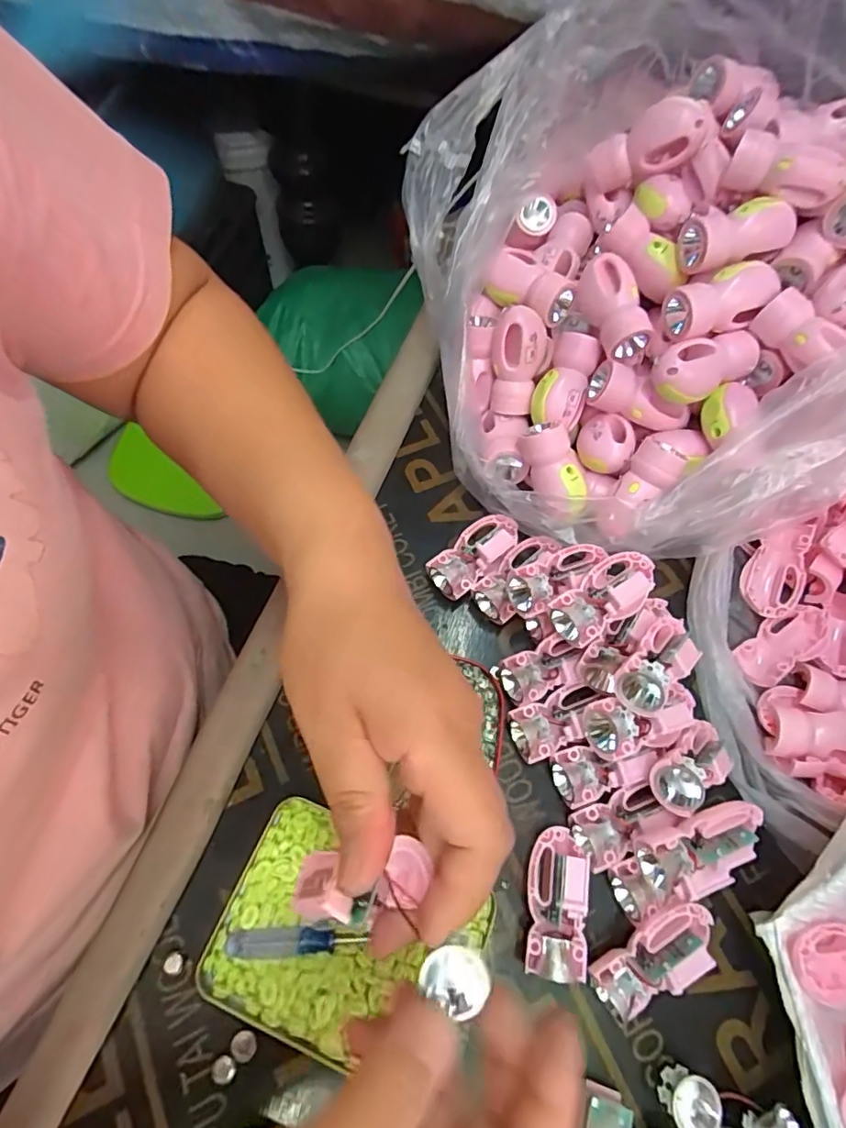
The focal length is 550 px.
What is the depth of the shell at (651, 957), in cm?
27.5
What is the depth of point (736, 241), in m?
0.32
